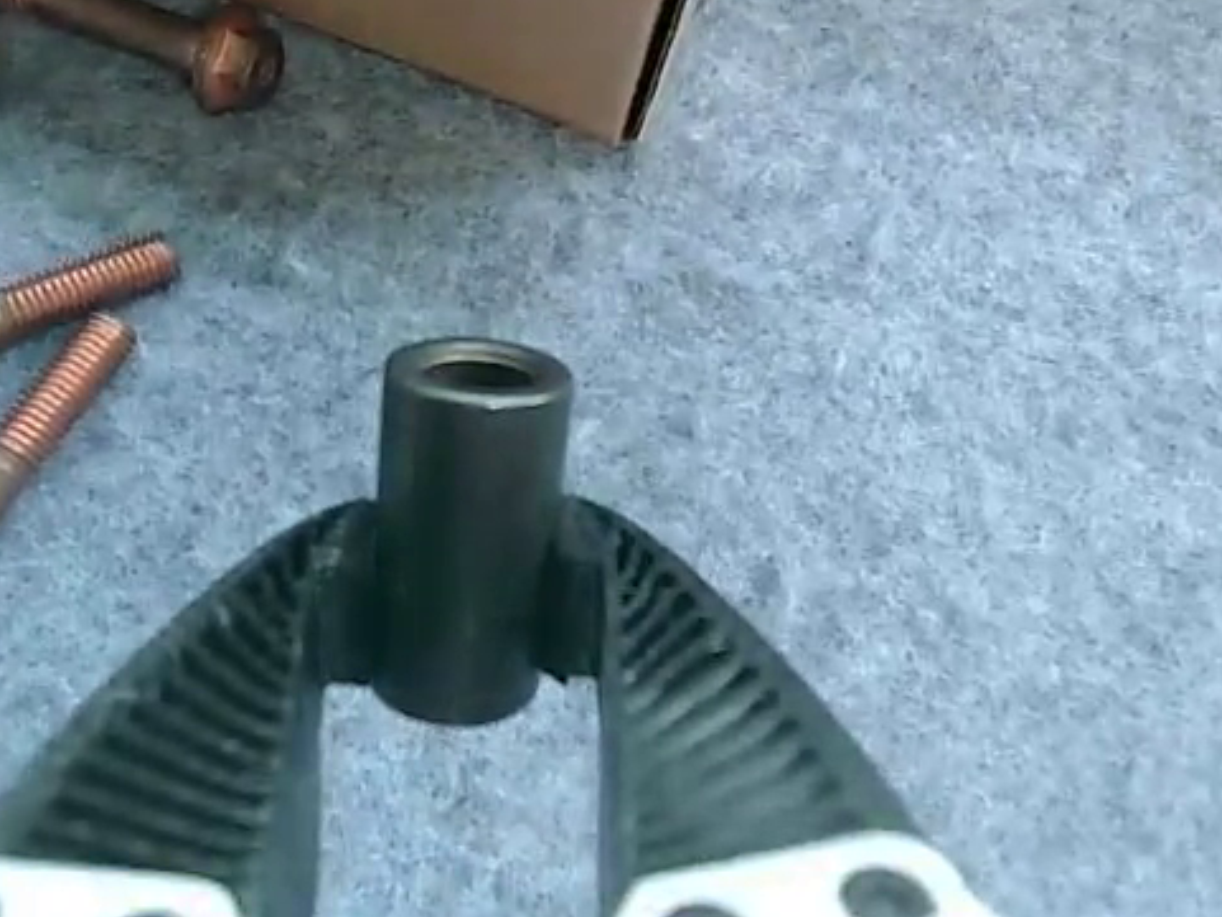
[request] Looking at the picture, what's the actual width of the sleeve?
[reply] Looks like 0.018 meters.
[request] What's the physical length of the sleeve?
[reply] close to 0.040 meters
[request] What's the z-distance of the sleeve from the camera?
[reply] I'd say 0.111 meters.
